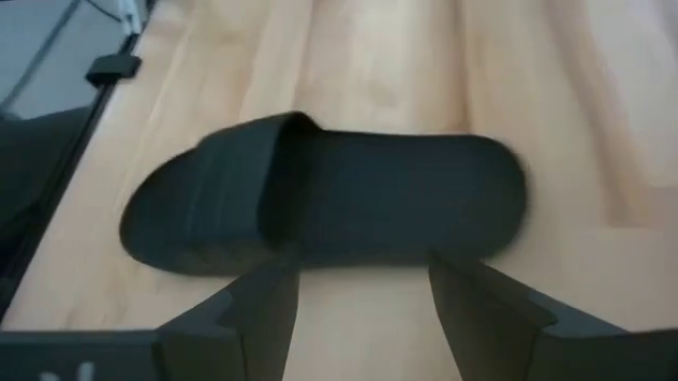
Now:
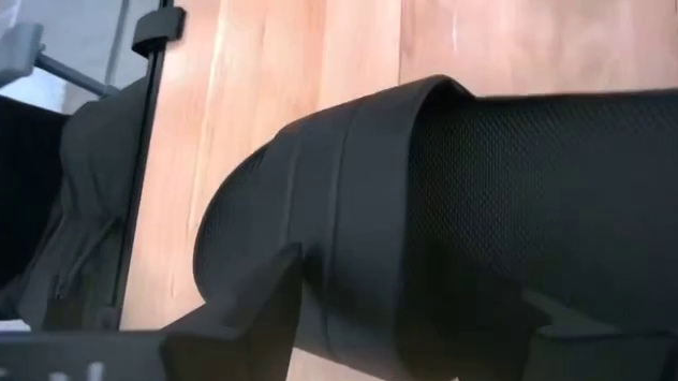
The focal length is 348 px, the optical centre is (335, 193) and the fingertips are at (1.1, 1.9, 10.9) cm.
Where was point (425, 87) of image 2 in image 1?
[283, 118]
